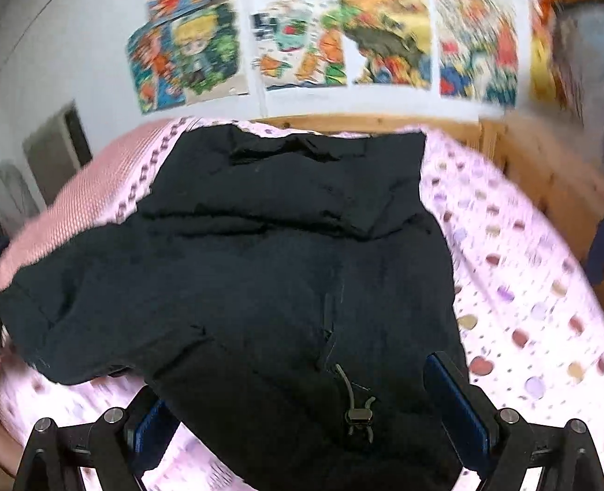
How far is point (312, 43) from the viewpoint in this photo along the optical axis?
0.715 metres

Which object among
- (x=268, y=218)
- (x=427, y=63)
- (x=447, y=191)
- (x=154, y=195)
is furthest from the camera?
(x=427, y=63)

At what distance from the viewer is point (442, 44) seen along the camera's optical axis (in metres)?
0.614

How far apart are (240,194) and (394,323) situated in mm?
270

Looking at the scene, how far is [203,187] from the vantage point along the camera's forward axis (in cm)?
42.2

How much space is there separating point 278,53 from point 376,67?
0.302 m

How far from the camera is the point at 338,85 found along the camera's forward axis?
2.577 feet

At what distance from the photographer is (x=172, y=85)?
0.875m

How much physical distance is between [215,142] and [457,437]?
64.6 cm

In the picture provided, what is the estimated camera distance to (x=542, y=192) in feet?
1.390

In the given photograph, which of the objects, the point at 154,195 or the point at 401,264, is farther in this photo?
the point at 154,195

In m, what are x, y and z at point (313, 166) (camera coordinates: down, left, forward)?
(-0.130, -0.018, 0.456)

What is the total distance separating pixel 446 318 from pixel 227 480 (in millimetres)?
209

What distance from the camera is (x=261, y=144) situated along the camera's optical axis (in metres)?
0.570

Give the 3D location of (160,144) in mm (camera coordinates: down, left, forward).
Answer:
(-252, 342, 607)

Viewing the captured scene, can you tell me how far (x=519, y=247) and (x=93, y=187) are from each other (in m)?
0.763

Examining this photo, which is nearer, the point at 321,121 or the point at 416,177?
the point at 416,177

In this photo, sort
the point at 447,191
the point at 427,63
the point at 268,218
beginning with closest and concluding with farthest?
the point at 268,218 < the point at 447,191 < the point at 427,63

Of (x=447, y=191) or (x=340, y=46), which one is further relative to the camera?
(x=340, y=46)

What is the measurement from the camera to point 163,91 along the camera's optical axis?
89.5 cm

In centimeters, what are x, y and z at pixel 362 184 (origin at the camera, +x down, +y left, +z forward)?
(-9.9, -9.6, 44.5)

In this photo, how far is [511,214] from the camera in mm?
327

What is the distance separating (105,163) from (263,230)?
510 millimetres
